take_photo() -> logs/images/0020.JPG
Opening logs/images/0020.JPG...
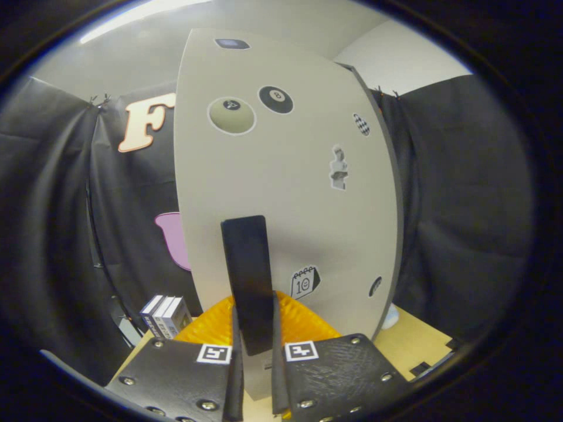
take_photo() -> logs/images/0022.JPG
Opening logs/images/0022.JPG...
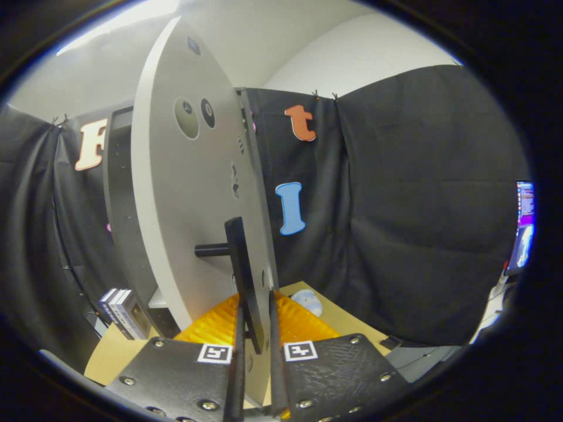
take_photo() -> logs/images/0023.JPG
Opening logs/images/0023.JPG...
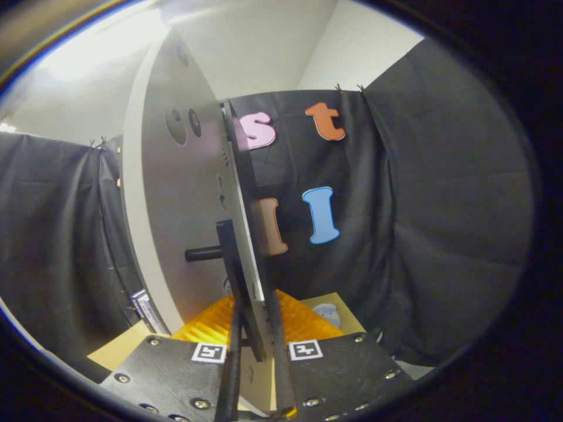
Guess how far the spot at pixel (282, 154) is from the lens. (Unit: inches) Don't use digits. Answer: thirty-seven inches
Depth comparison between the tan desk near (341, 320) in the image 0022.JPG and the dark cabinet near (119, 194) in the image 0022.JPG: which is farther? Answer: the tan desk
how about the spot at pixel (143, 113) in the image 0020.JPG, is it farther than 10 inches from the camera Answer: yes
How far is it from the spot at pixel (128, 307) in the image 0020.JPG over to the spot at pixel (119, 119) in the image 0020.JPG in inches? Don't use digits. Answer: forty-three inches
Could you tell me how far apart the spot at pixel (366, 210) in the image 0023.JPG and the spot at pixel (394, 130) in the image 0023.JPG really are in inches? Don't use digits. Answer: twenty-two inches
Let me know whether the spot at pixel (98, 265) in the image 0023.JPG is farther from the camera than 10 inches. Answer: yes
